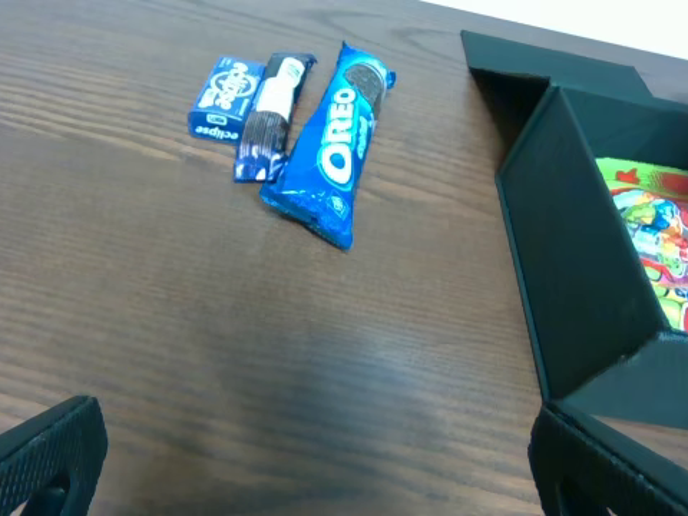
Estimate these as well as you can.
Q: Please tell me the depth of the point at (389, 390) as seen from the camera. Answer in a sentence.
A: The point at (389, 390) lies at roughly 23.2 centimetres from the camera.
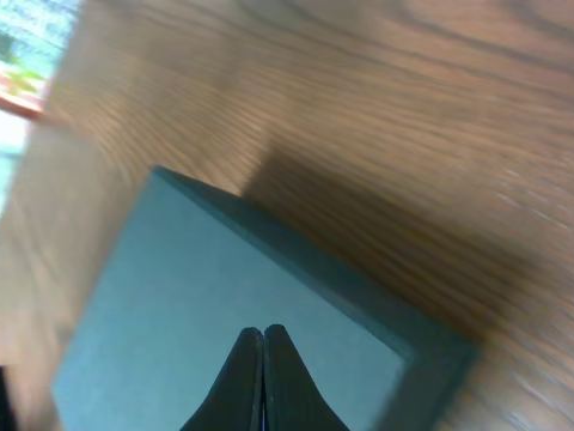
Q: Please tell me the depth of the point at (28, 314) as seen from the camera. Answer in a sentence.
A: The point at (28, 314) lies at roughly 57.1 centimetres from the camera.
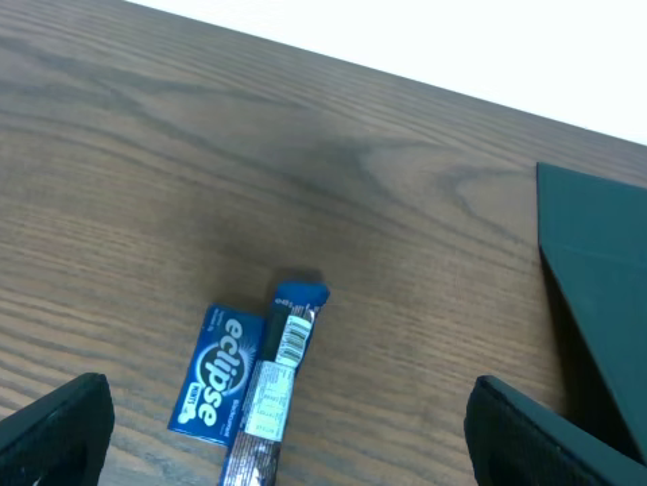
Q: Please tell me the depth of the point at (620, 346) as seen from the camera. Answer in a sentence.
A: The point at (620, 346) lies at roughly 32.3 centimetres from the camera.
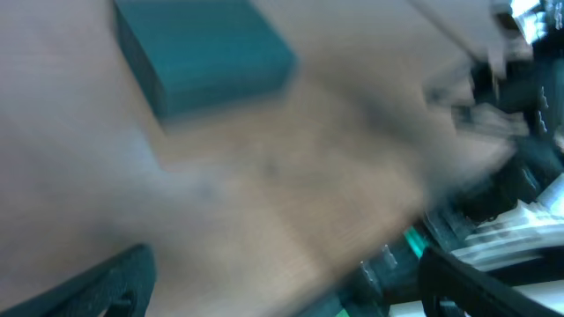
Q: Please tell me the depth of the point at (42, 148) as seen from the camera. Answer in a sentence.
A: The point at (42, 148) lies at roughly 32.3 centimetres from the camera.
